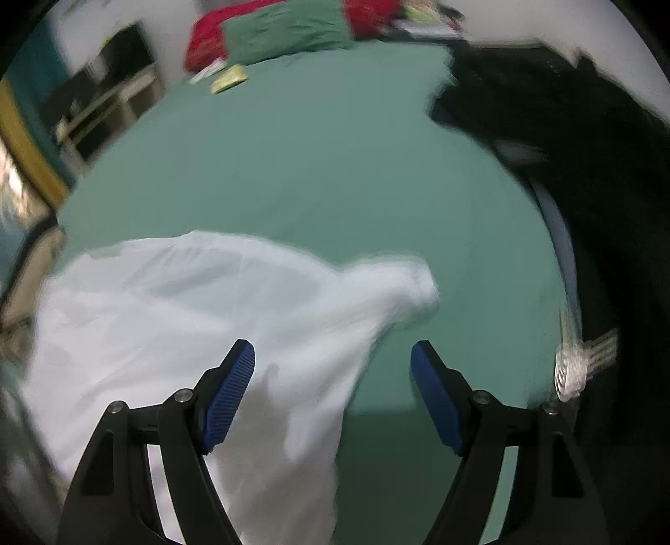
### Looking at this photo, is point (x=362, y=83) or point (x=459, y=258) farther from where the picture was taken?
That would be point (x=362, y=83).

### Guess how far point (x=460, y=243) is from the lens.
173 millimeters.

### Depth check: is point (x=194, y=260) in front of point (x=459, y=408) from the camera's point of view? Answer yes or no.
No

